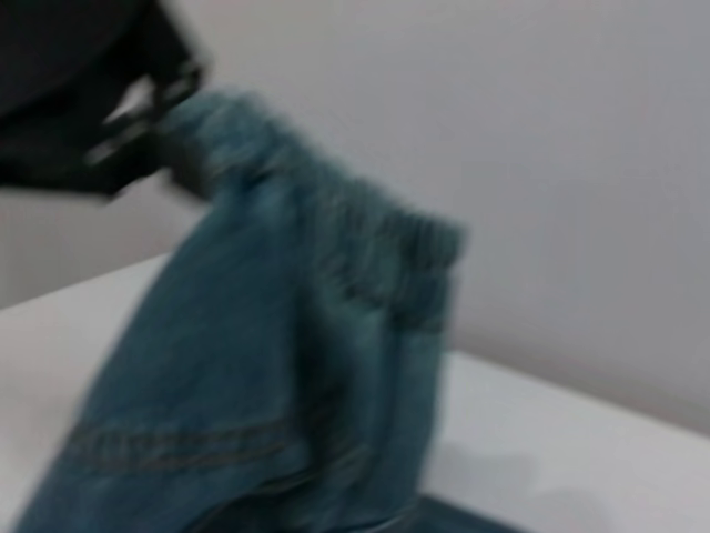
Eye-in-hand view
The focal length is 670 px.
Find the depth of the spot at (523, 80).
Approx. 16.3 inches.
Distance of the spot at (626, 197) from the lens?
Approx. 15.5 inches.
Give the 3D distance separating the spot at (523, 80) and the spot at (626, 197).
Approx. 3.7 inches.
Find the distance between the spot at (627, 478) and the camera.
Approx. 14.5 inches.
